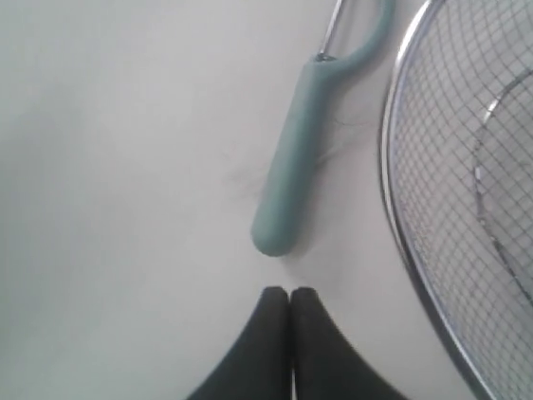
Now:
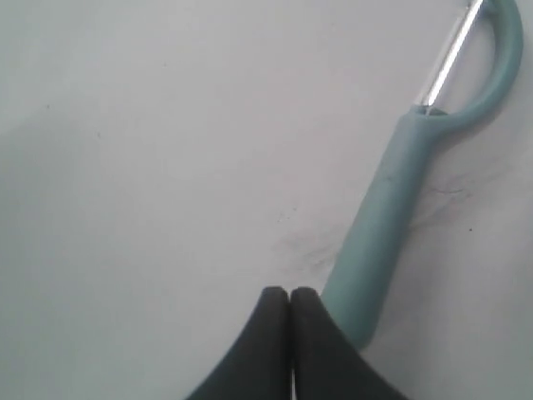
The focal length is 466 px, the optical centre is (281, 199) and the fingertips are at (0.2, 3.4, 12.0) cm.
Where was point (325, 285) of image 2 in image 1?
[257, 210]
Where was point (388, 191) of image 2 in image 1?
[295, 128]
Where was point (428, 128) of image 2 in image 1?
[321, 72]
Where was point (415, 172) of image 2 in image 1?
[315, 109]
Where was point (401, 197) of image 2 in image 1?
[305, 130]
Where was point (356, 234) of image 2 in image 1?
[274, 163]
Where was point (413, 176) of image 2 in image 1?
[314, 112]
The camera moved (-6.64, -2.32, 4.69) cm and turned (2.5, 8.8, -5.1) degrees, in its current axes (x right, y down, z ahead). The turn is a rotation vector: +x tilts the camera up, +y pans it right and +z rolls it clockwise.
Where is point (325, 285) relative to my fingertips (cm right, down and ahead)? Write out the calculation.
Same point in image 1: (257, 210)
Lens distortion: small
With the camera's turn undone = (257, 210) rotated by (-2.5, -8.8, 5.1) degrees = (182, 225)
Parallax in x = 182 − 325 = -143 px
Pixels from centre = 182 − 281 = -99 px
Depth = (focal length × move right − pixels from centre × move ahead) / parallax = (466 × (-6.64) − (-99) × 4.69) / (-143) = (-3094.24 − (-464.31)) / (-143) = -2629.93 / (-143) = 18.4 cm
Right of the camera = (x − centre x) × depth / focal length = (325 − 281) × 18.4 / 466 = 1.7 cm
Down from the camera = (y − centre y) × depth / focal length = (285 − 199) × 18.4 / 466 = 3.4 cm
Offset = (right, down, depth) − fingertips = (1.7, 3.4, 18.4) − (0.2, 3.4, 12.0) = (1.5, 0.0, 6.4) cm
Would the fingertips close on that exact spot? no
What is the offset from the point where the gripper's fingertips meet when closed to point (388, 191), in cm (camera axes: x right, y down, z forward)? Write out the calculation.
Same point in image 1: (295, 128)
Lens distortion: small
With the camera's turn undone = (295, 128) rotated by (-2.5, -8.8, 5.1) degrees = (229, 147)
Parallax in x = 229 − 388 = -159 px
Pixels from centre = 229 − 281 = -52 px
Depth = (focal length × move right − pixels from centre × move ahead) / parallax = (466 × (-6.64) − (-52) × 4.69) / (-159) = (-3094.24 − (-243.88)) / (-159) = -2850.36 / (-159) = 17.9 cm
Right of the camera = (x − centre x) × depth / focal length = (388 − 281) × 17.9 / 466 = 4.1 cm
Down from the camera = (y − centre y) × depth / focal length = (191 − 199) × 17.9 / 466 = -0.3 cm
Offset = (right, down, depth) − fingertips = (4.1, -0.3, 17.9) − (0.2, 3.4, 12.0) = (3.9, -3.7, 5.9) cm
Would the fingertips close on that exact spot? no
